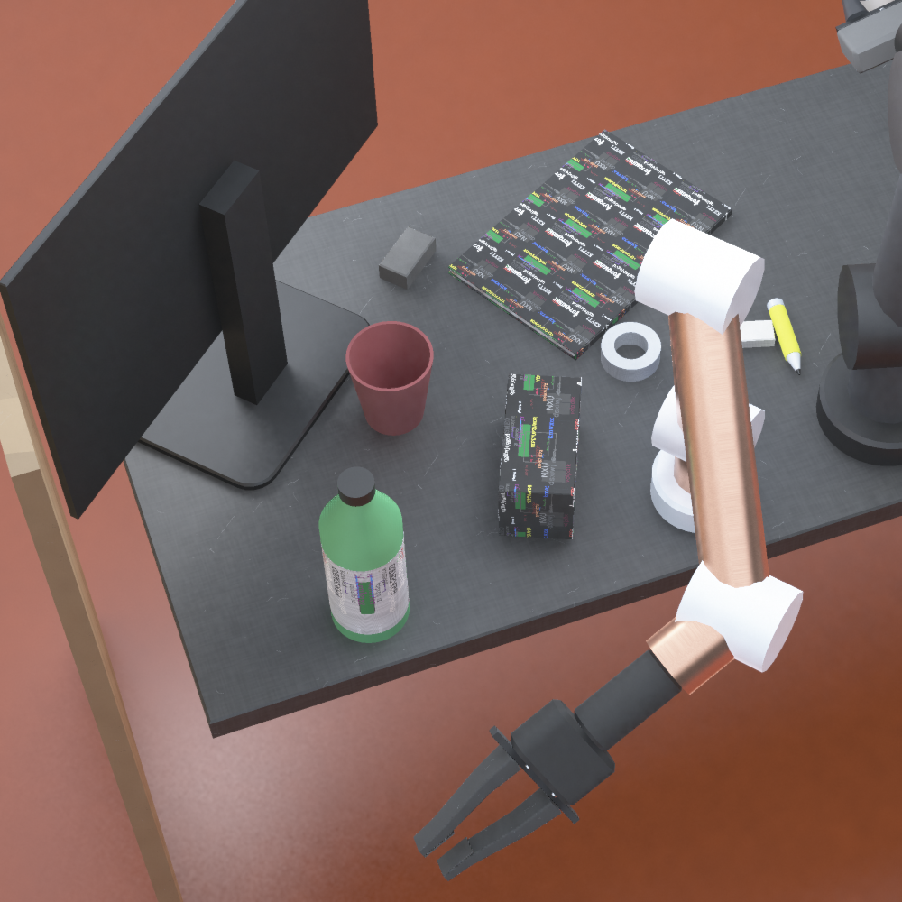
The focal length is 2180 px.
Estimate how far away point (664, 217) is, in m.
2.15
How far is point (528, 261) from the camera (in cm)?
212.0
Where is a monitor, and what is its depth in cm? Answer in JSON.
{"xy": [200, 259], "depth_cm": 186.3}
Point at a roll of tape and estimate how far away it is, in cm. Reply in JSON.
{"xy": [630, 365], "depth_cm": 203.3}
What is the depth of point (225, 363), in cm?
205.9
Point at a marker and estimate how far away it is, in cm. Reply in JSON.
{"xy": [785, 333], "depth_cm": 205.4}
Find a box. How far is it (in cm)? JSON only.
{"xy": [539, 456], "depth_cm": 191.3}
